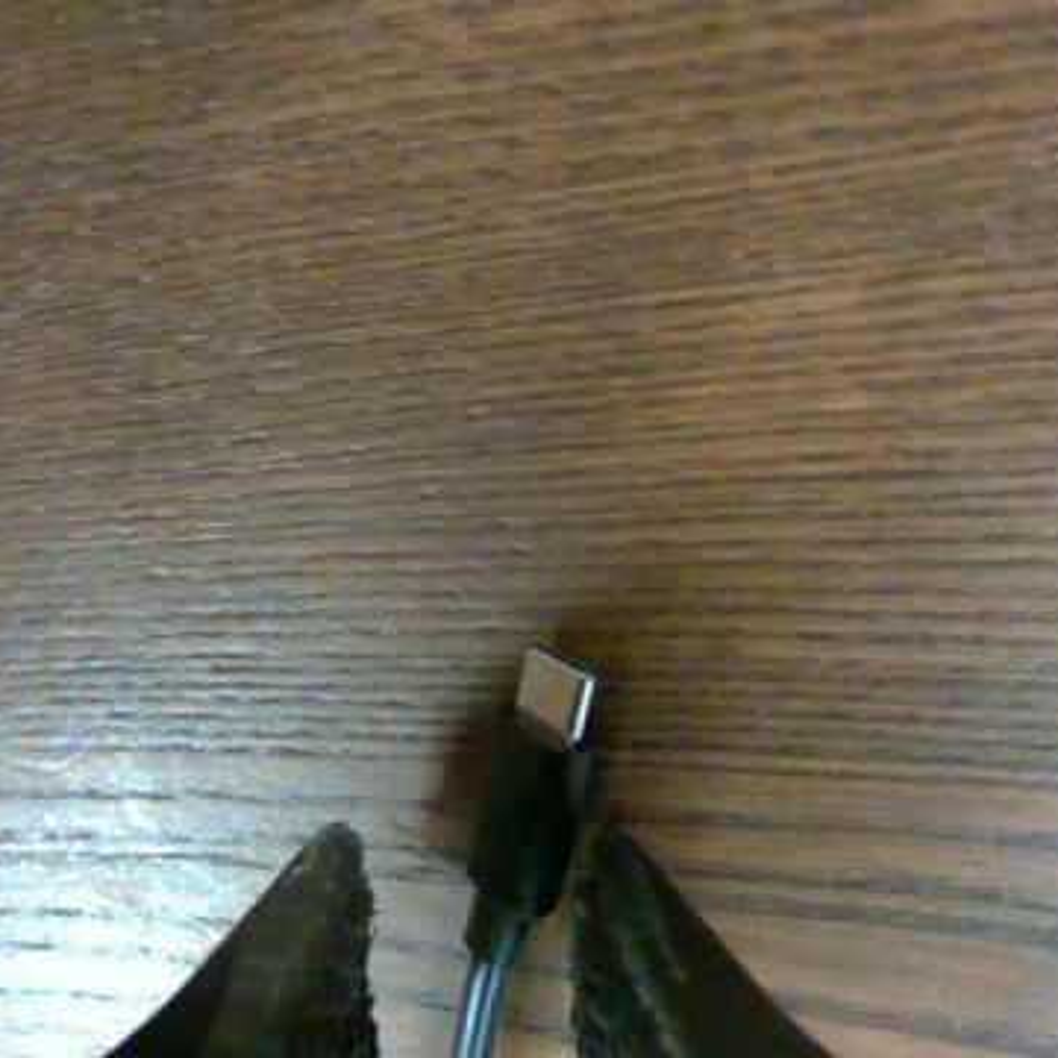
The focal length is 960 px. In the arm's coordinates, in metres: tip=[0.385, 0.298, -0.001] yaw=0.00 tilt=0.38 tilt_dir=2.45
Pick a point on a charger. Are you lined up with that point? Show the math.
Charger: at (545, 733)
Going straight down, the gripper lands at: (487, 864)
Gap right in the image: about 0.005 m
Gap up in the image: about 0.014 m
Image right, in the arm's axes = (cos(yaw), sin(yaw)) = (cos(0.00), sin(0.00)) = (1.000, 0.000)
Image up, in the arm's axes = (-sin(yaw), cos(yaw)) = (0.000, 1.000)
Move = gap right * image right + gap up * image up = 0.005 * (1.000, 0.000) + 0.014 * (0.000, 1.000) = (0.005, 0.014) m
Target = tip + move = (0.385, 0.298) + (0.005, 0.014) = (0.390, 0.312) m
Length of the move = sqrt(0.005^2 + 0.014^2) = 0.015 m
Lined up (within 0.02 m)? 0.015 < 0.02, so yes
